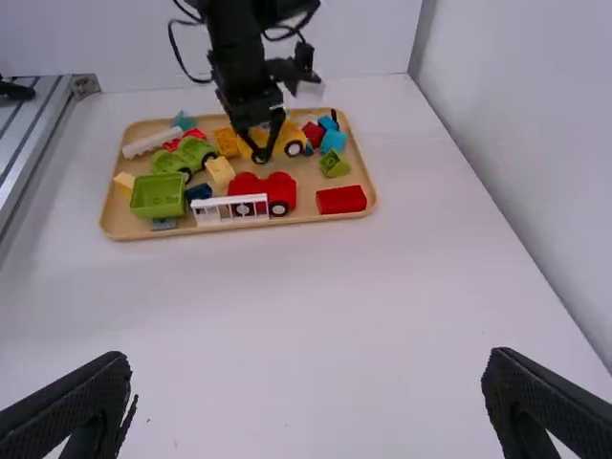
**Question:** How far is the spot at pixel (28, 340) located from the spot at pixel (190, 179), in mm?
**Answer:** 283 mm

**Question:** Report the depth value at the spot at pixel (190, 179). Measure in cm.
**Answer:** 56 cm

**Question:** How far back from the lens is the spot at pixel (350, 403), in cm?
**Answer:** 36 cm

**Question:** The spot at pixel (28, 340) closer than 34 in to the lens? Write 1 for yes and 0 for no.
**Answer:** 1

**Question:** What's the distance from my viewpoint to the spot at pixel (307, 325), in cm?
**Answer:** 42 cm

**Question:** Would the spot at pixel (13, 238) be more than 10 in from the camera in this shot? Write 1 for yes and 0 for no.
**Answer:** 1

